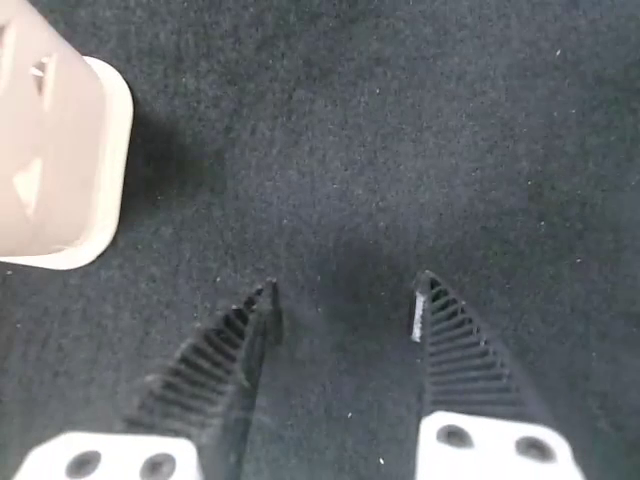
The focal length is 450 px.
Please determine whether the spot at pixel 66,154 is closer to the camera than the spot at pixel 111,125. yep
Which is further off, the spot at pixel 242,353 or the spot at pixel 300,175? The spot at pixel 300,175 is further away.
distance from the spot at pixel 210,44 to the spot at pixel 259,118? Roughly 3.3 centimeters.
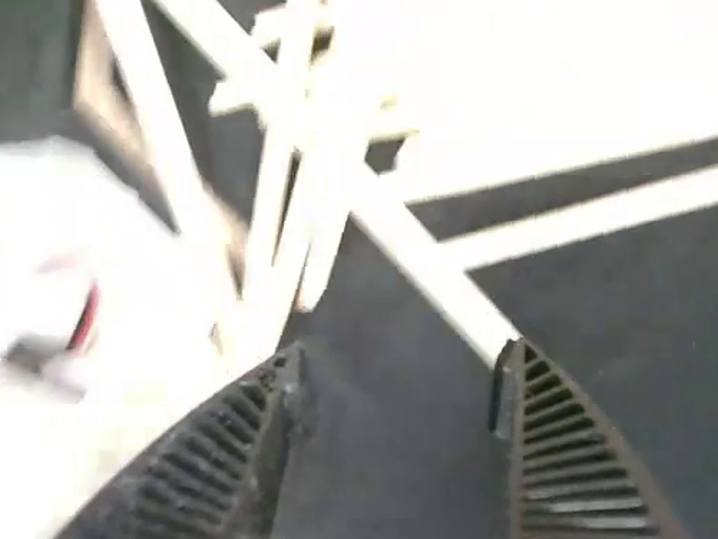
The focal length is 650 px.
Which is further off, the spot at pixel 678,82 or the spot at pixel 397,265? The spot at pixel 397,265 is further away.
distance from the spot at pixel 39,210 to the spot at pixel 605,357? Roughly 13.9 centimeters.
